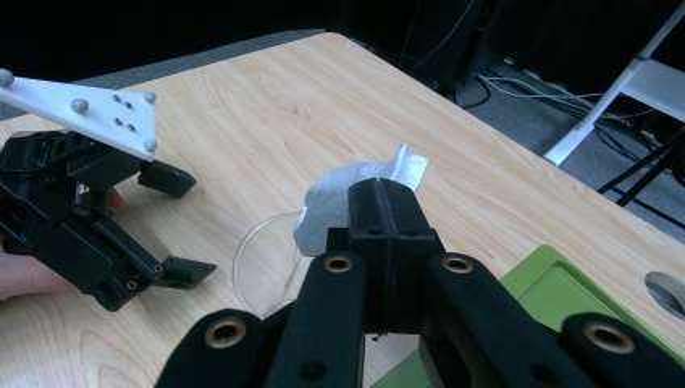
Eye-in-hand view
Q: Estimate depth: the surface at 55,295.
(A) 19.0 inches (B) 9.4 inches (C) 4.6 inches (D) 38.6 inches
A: B
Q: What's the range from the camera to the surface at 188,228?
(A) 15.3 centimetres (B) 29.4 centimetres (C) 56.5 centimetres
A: B
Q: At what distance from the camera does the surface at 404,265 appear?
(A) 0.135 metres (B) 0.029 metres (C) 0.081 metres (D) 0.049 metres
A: C
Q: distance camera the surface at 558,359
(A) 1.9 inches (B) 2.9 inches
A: A
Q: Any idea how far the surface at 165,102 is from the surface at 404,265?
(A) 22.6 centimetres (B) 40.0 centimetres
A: B
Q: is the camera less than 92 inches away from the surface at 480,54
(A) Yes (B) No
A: A
